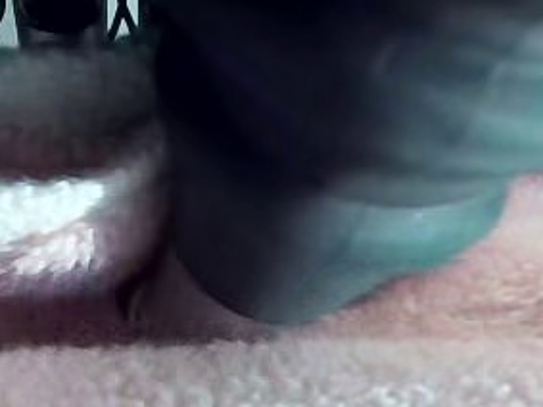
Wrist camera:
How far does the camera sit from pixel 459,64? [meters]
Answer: around 0.074m
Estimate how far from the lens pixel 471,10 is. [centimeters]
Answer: around 6.9cm
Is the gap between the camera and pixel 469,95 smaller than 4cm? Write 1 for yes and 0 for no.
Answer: 0
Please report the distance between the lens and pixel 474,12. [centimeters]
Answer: around 6.9cm
